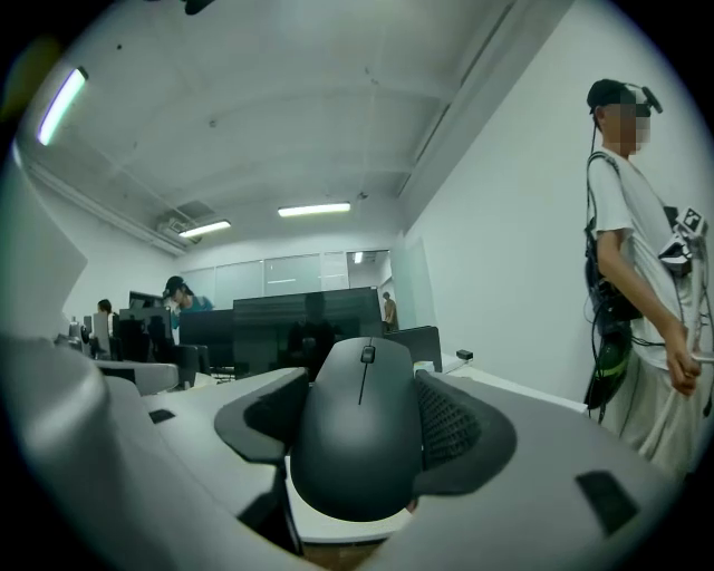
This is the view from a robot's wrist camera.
**Question:** What is the depth value of the dark grey mouse seen at column 360, row 429? Round it.
**Answer:** ~6 cm

**Question:** Can you tell me which is farther away, the spot at column 331, row 274 or the spot at column 308, row 133?
**Answer:** the spot at column 331, row 274

**Question:** Quick sanity check: the spot at column 346, row 175 more than 600 cm out from the camera?
**Answer:** no

**Question:** What's the distance between the dark grey mouse seen at column 360, row 429 and the spot at column 308, row 133? Round it.
**Answer:** ~328 cm

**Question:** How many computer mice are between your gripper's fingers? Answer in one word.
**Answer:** One

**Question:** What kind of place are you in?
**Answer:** I'm in an office with white walls, desks and monitors.

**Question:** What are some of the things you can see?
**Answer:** Computer mouse, monitors, desks, people, ceiling lights

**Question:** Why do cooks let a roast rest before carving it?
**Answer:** So it keeps its juices

